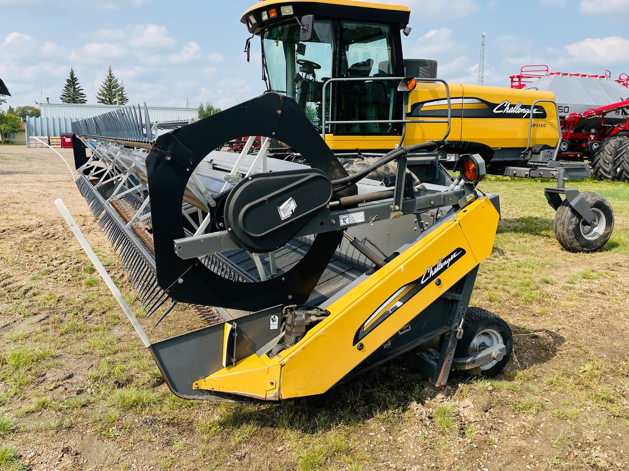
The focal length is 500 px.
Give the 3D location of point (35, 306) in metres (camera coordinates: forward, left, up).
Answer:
(4.23, 2.37, -0.60)

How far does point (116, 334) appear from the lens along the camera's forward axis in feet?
12.4

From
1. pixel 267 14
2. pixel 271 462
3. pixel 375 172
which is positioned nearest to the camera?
pixel 271 462

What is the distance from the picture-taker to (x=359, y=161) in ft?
12.4

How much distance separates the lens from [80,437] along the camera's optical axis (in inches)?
99.3

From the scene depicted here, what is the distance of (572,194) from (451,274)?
399cm

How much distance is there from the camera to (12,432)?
8.32ft

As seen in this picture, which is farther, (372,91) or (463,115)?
(463,115)

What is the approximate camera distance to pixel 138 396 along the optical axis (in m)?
2.85

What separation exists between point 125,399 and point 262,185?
152 centimetres

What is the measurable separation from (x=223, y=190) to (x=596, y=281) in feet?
13.9

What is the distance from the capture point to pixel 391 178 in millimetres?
3023

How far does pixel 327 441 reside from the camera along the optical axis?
2501 mm

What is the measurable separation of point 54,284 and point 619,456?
4608mm

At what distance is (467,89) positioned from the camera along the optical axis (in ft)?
21.2

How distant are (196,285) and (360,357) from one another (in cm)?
87

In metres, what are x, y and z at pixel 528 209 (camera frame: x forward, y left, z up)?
(9.43, -3.96, 0.48)

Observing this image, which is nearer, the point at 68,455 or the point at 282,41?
the point at 68,455

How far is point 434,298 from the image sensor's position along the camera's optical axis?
2.68m

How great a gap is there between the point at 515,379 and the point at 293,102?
2169 mm

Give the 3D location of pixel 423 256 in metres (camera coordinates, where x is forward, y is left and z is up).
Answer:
(2.59, -0.56, -0.11)

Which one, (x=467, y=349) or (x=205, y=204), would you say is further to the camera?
(x=467, y=349)

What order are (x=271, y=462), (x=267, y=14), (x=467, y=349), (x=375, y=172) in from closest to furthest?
(x=271, y=462) → (x=467, y=349) → (x=375, y=172) → (x=267, y=14)
